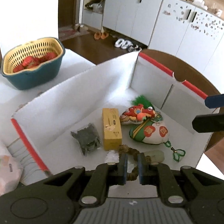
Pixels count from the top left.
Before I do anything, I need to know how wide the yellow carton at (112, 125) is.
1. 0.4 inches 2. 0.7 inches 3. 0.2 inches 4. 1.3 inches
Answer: 4
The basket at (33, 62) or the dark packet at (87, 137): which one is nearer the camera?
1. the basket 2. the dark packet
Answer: 2
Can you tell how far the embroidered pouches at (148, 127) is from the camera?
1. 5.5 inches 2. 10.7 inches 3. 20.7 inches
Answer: 2
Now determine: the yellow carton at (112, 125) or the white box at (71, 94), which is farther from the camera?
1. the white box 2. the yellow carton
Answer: 2
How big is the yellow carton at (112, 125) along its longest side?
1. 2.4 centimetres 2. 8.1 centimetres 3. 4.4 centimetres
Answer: 2
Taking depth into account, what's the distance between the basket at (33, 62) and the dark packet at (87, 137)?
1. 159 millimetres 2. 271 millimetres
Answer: 2
